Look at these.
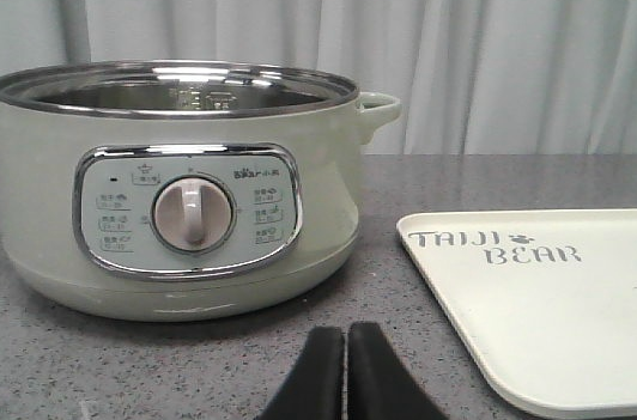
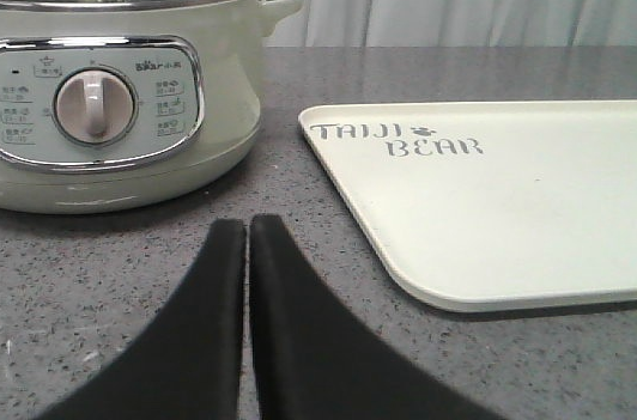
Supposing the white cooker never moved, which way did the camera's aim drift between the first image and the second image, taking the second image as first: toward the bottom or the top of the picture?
The top.
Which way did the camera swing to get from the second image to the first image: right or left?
Left.
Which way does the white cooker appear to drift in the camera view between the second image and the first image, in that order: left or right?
Right.
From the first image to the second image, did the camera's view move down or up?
Down.
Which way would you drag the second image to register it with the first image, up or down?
Down.
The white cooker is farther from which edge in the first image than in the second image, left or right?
Left.
